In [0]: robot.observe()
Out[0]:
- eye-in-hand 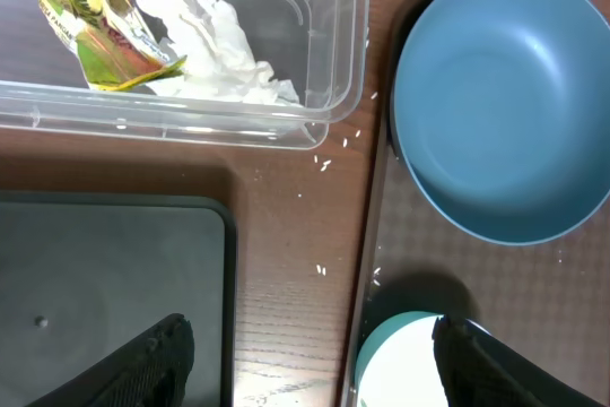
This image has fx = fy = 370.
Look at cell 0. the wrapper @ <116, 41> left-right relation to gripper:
left
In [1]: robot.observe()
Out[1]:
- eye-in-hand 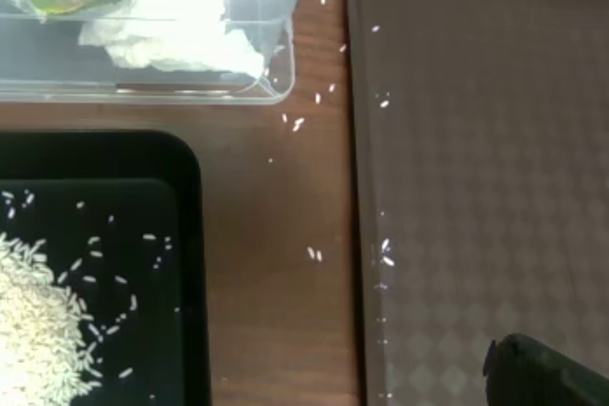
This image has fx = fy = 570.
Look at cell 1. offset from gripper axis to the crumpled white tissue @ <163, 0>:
left: 34 mm and up: 24 mm
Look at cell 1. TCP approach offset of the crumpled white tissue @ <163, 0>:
212 mm
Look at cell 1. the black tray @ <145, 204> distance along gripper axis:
206 mm
